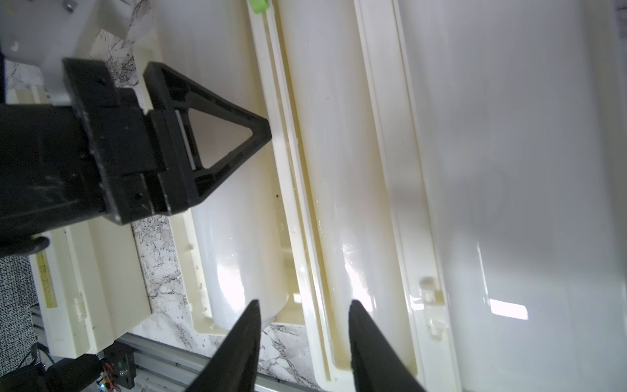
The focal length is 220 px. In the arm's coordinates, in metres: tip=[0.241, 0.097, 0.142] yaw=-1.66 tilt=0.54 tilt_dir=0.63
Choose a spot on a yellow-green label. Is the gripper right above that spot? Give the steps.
Yellow-green label: pixel (46, 293)
Going straight down, the gripper lands at: (346, 256)
Gap right in the image ≈ -0.395 m
Gap up in the image ≈ -0.091 m
Image right, in the arm's axes = (cos(yaw), sin(yaw)) = (cos(-1.66), sin(-1.66)) = (-0.089, -0.996)
Image up, in the arm's axes = (-sin(yaw), cos(yaw)) = (0.996, -0.089)
Move = gap right * image right + gap up * image up = -0.395 * (-0.089, -0.996) + (-0.091) * (0.996, -0.089) = (-0.055, 0.402) m
Goal = tip + move = (0.241, 0.097) + (-0.055, 0.402) = (0.186, 0.499) m
Distance to move = sqrt((-0.055)^2 + 0.402^2) = 0.406 m
Lined up (within 0.02 m)? 0.406 >= 0.02, so no
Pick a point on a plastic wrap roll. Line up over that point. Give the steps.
Plastic wrap roll: pixel (321, 33)
Going straight down, the gripper lands at: (346, 256)
Gap right in the image ≈ -0.016 m
Gap up in the image ≈ 0.147 m
Image right, in the arm's axes = (cos(yaw), sin(yaw)) = (cos(-1.66), sin(-1.66)) = (-0.089, -0.996)
Image up, in the arm's axes = (-sin(yaw), cos(yaw)) = (0.996, -0.089)
Move = gap right * image right + gap up * image up = -0.016 * (-0.089, -0.996) + 0.147 * (0.996, -0.089) = (0.148, 0.003) m
Goal = tip + move = (0.241, 0.097) + (0.148, 0.003) = (0.389, 0.100) m
Distance to move = sqrt(0.148^2 + 0.003^2) = 0.148 m
Lined up to begin with (within 0.02 m)? 0.148 >= 0.02, so no
